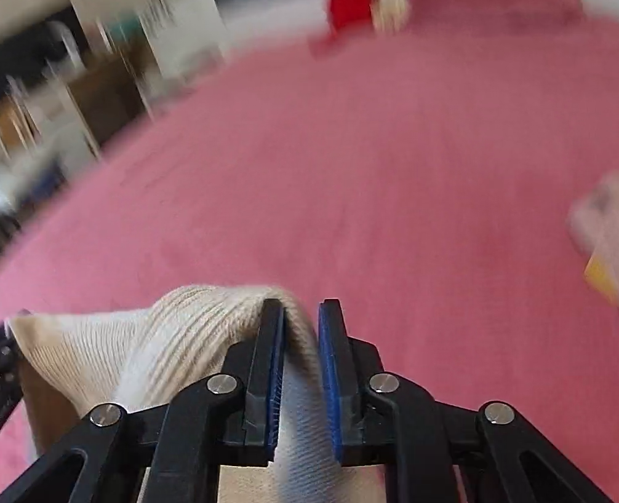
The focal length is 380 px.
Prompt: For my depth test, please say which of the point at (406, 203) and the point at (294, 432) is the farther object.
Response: point at (406, 203)

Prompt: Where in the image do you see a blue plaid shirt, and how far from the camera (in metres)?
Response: not found

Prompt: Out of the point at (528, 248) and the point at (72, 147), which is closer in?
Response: point at (528, 248)

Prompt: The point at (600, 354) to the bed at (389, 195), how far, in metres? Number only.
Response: 0.35

